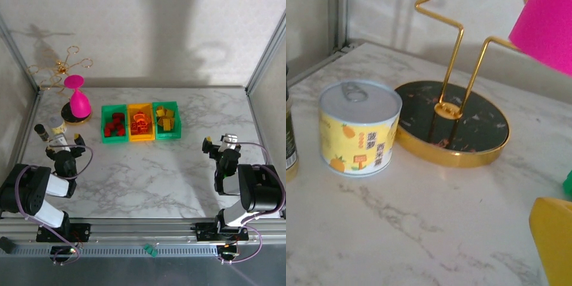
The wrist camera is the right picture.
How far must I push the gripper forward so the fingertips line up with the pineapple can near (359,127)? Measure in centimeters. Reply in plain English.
The approach depth from the fingertips to the pineapple can near (359,127) is about 10.8 centimeters.
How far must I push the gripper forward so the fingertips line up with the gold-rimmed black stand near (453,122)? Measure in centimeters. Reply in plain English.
The approach depth from the fingertips to the gold-rimmed black stand near (453,122) is about 19.6 centimeters.
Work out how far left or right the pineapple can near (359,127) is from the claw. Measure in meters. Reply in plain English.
Measured sideways from the fingers, the position of the pineapple can near (359,127) is 0.036 meters to the left.
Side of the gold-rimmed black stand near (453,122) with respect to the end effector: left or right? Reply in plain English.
To line up with the gold-rimmed black stand near (453,122), the gripper must shift right.
